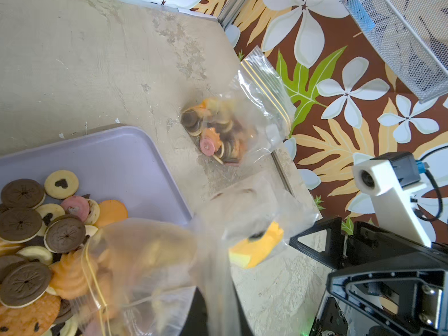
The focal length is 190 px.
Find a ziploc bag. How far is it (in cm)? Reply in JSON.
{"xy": [239, 124], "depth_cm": 32.6}
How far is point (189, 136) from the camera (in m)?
0.361
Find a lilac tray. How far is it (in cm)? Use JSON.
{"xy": [115, 160], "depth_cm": 26.4}
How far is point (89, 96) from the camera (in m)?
0.277
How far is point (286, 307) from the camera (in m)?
0.360
